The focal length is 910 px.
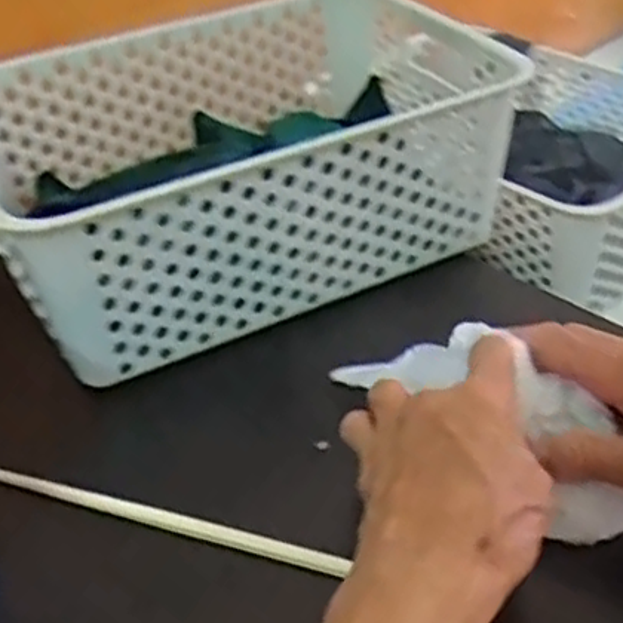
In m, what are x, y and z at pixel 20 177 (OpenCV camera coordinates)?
(-0.187, -0.086, 0.603)

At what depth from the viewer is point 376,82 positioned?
0.66 metres

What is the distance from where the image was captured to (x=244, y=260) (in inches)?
19.01

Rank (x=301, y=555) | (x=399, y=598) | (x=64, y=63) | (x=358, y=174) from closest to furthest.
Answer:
(x=399, y=598)
(x=301, y=555)
(x=358, y=174)
(x=64, y=63)

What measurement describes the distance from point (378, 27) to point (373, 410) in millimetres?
355

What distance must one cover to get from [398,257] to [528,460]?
23.0 cm

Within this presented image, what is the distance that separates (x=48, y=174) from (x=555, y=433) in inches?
15.09

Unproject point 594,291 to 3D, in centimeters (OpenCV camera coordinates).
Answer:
(20.4, -1.4, 64.3)

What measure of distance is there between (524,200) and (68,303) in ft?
1.06

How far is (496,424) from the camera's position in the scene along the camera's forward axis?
1.075 ft

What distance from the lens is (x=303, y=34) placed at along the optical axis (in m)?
0.66

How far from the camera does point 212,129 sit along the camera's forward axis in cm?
64.8

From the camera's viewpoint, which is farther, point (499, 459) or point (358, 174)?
point (358, 174)

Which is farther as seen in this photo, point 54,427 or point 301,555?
point 54,427

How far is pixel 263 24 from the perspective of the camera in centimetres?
64.0

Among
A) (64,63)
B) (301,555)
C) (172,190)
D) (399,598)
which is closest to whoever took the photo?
(399,598)

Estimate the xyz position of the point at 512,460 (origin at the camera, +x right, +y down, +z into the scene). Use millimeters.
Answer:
(73, 54, 321)

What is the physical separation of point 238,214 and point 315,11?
10.07 inches

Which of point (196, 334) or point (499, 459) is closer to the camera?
point (499, 459)

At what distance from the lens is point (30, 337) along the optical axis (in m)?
0.50

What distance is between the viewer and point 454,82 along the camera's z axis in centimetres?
61.2

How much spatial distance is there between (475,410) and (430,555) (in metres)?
0.06

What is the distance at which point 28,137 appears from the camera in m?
0.60
